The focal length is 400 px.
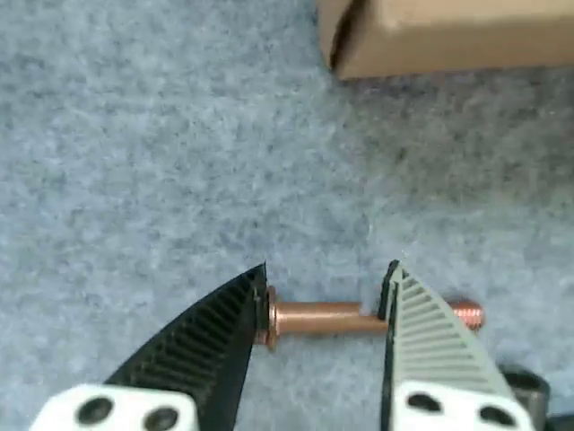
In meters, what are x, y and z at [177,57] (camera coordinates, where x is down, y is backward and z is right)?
(-0.048, -0.123, -0.033)

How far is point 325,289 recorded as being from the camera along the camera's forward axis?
13.2 cm

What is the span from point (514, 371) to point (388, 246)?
5.8 cm

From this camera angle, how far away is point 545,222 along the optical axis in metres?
0.127

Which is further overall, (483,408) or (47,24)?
(47,24)

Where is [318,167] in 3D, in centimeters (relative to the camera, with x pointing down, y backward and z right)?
(-1.5, -12.6, 1.0)

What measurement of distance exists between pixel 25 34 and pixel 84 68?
0.021 m

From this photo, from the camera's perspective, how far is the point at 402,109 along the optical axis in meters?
0.123

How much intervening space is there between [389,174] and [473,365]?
6.0 centimetres

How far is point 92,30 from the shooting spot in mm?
123

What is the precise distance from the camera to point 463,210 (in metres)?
0.127

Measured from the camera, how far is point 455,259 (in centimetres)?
13.0

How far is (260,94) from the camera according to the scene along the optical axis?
12.4 cm

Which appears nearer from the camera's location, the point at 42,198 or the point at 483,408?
the point at 483,408

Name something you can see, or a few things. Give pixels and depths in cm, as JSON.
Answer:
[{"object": "copper bolt", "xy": [327, 318], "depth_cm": 12.8}, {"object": "grey carpet", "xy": [161, 153], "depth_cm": 12.7}]

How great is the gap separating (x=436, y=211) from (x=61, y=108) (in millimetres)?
121

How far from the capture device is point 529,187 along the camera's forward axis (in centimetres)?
12.6
